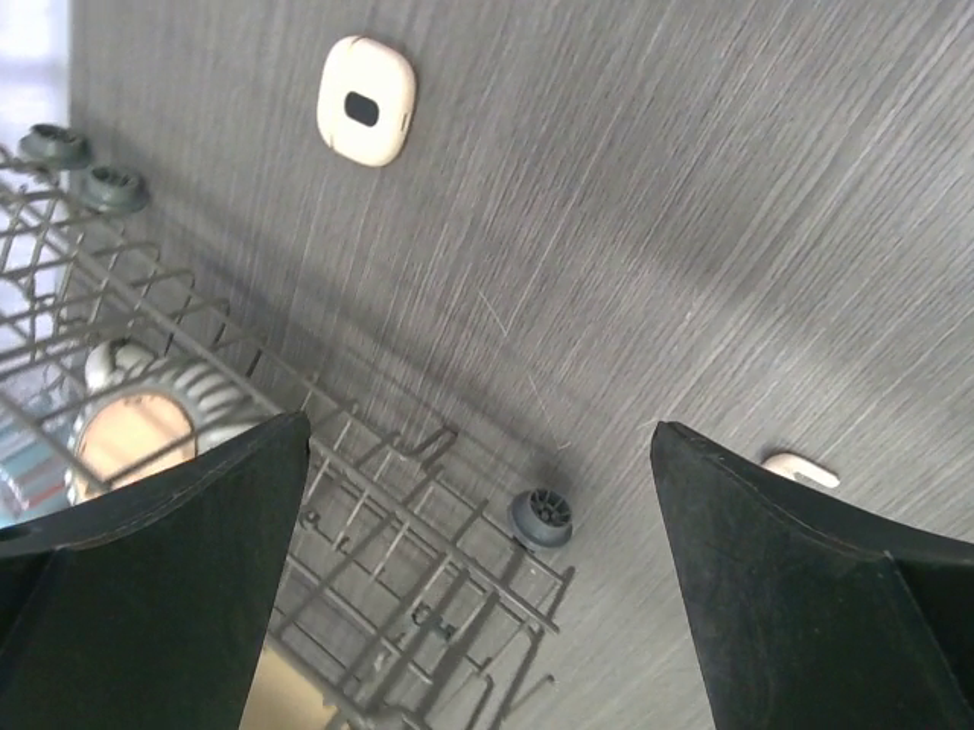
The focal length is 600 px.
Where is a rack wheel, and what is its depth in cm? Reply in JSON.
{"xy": [539, 513], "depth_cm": 30.3}
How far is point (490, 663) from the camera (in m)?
0.407
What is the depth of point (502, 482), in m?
0.347
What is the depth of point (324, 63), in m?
0.293
